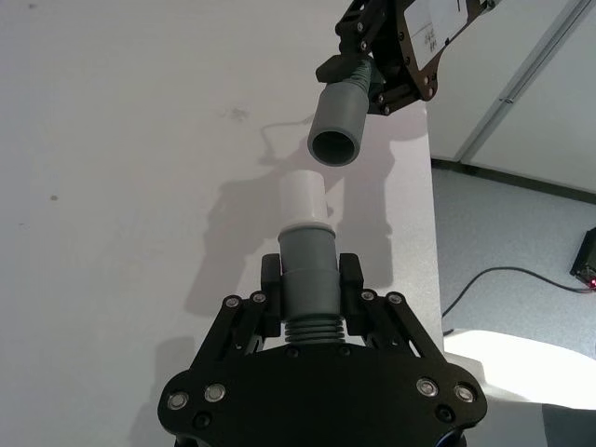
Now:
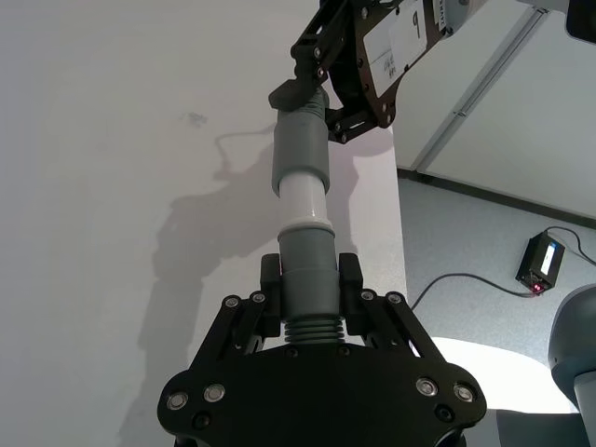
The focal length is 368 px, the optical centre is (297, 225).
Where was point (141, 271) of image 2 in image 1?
[195, 246]
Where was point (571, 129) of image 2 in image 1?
out of view
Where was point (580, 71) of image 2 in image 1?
out of view
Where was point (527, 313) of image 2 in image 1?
[583, 310]
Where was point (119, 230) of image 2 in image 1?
[176, 211]
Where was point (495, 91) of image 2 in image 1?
[546, 75]
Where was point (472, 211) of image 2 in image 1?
[521, 203]
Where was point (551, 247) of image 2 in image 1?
out of view
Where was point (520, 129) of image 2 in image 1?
[574, 115]
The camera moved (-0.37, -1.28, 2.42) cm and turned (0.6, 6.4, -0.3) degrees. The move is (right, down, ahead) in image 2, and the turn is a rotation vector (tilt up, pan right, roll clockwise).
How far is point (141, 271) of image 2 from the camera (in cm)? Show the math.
Match in image 1: (195, 246)
Lens distortion: small
Without the rotation = (195, 246) rotated by (-0.6, -6.4, 0.3) degrees = (149, 250)
Disparity in y = 250 - 271 = -21 px
Pixels from centre = 250 - 225 = 25 px
Depth = (focal length * move down - pixels from centre * move ahead) / disparity = (368 * (-1.28) - 25 * 2.42) / (-21) = (-471.04 - 60.5) / (-21) = -531.54 / (-21) = 25.3 cm
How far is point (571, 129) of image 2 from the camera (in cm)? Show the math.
Match in image 1: out of view, so can't triangulate
Estimated depth: about 132.5 cm
